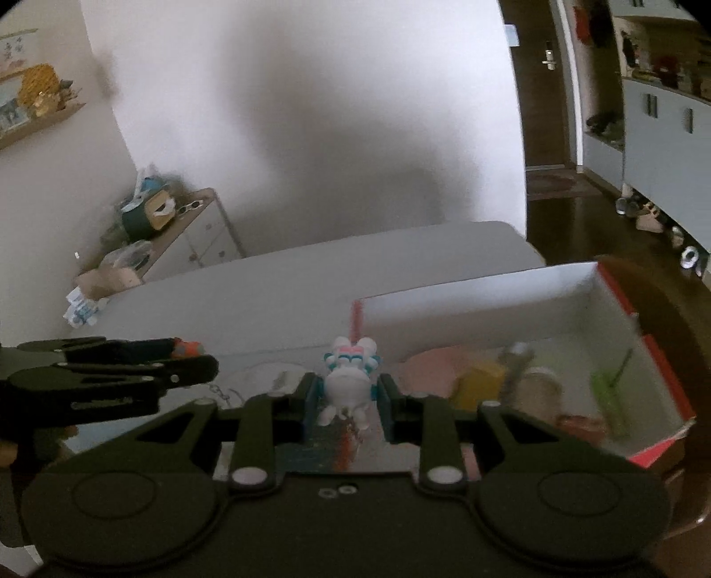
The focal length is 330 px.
The surface at (148,104) is at a depth of 100.5 cm.
The photo places the surface at (348,567) at a depth of 3.6 cm.
From the lens, the surface at (197,294) is about 67.8 cm away.
Looking at the surface at (325,251) and the surface at (256,246), the camera sits closer to the surface at (325,251).
The estimated distance from the surface at (325,251) to the surface at (256,246) is 87.1 cm.
The surface at (563,168) lies at roughly 231.5 cm from the camera.
The surface at (563,168) lies at a distance from the surface at (348,567) of about 323.7 cm.
